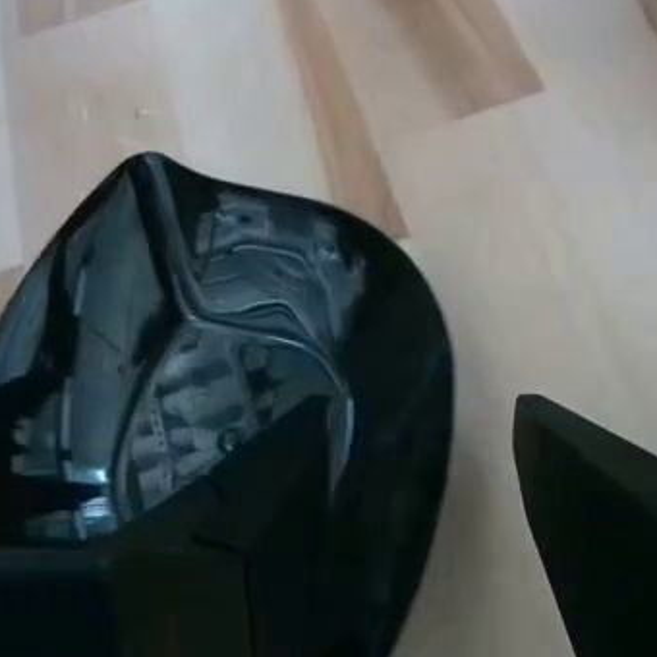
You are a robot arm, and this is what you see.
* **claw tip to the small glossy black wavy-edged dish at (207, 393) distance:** 4.0 cm
